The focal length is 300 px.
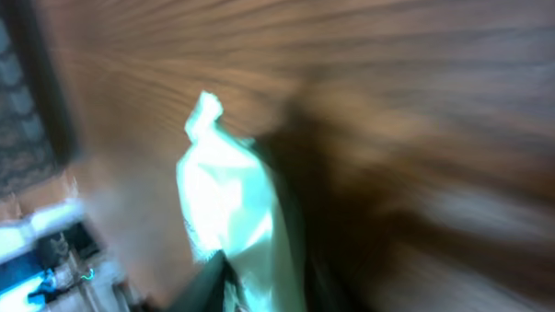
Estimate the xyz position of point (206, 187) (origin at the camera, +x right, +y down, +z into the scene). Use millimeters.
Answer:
(-22, 10, 90)

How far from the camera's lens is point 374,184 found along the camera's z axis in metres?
0.098

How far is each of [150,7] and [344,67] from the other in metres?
0.128

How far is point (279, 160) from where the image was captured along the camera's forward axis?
0.417 feet

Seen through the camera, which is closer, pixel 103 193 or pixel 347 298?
pixel 347 298

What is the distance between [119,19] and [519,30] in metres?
0.217

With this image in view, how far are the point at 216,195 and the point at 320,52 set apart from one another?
5.6 centimetres

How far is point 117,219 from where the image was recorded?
0.414 meters

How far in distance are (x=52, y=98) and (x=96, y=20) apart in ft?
0.736

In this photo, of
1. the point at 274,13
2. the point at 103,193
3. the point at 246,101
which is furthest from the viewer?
the point at 103,193

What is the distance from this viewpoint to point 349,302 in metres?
0.062

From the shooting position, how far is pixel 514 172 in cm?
7.0

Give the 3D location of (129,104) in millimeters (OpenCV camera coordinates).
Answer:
(-119, -41, 234)

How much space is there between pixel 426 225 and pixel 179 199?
0.587 feet

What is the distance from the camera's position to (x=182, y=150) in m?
0.190

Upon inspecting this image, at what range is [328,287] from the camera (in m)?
0.068

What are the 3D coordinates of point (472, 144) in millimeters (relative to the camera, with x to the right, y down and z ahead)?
(48, -3, 74)

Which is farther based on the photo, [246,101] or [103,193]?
[103,193]

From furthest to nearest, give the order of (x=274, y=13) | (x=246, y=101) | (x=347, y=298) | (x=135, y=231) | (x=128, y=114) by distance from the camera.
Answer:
(x=135, y=231), (x=128, y=114), (x=246, y=101), (x=274, y=13), (x=347, y=298)

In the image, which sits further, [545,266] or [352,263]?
[352,263]

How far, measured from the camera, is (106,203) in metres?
0.435

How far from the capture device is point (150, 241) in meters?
0.323

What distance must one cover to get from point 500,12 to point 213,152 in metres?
0.077
